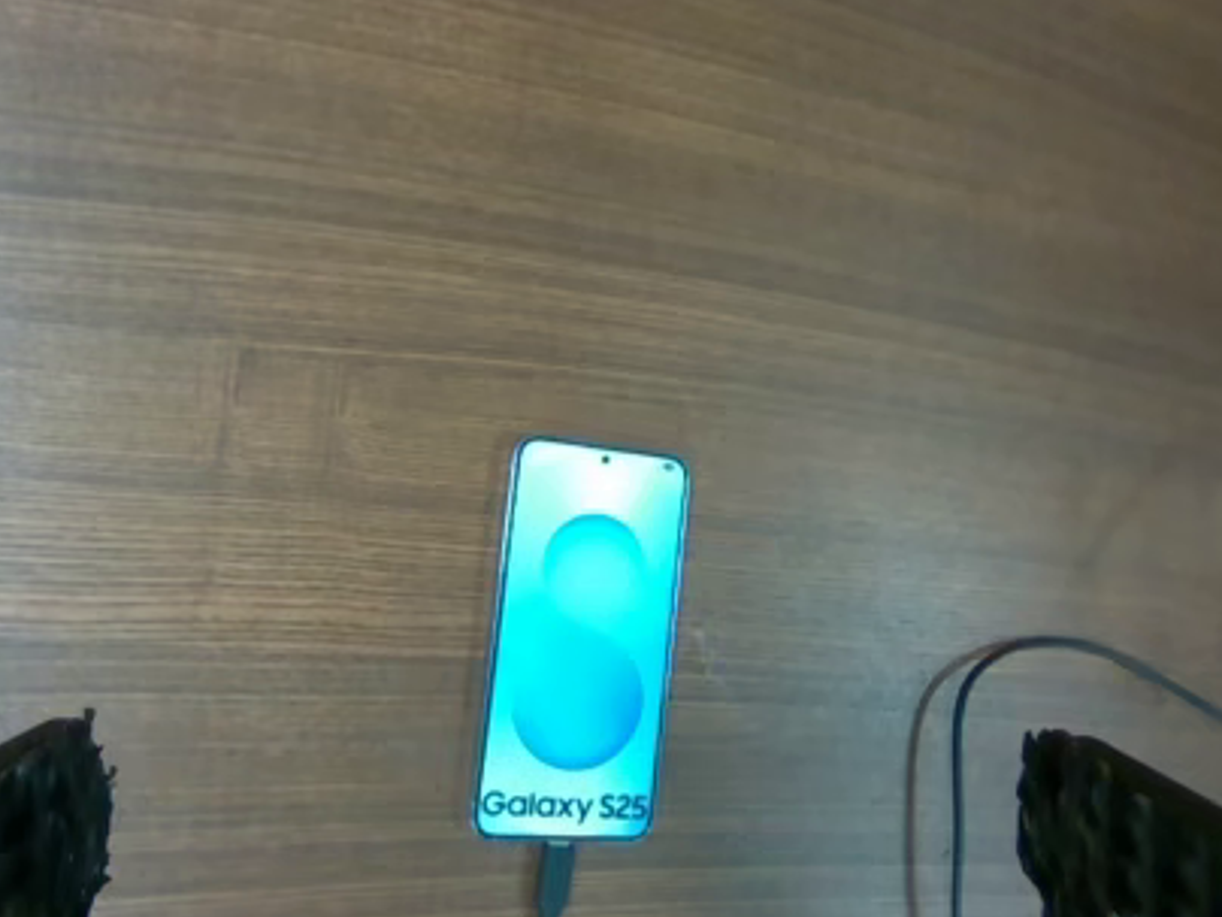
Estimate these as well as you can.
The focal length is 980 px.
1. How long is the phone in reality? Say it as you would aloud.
Fourteen centimetres.
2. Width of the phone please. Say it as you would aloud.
Seven centimetres.
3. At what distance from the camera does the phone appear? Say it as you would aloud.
Thirty-seven centimetres.
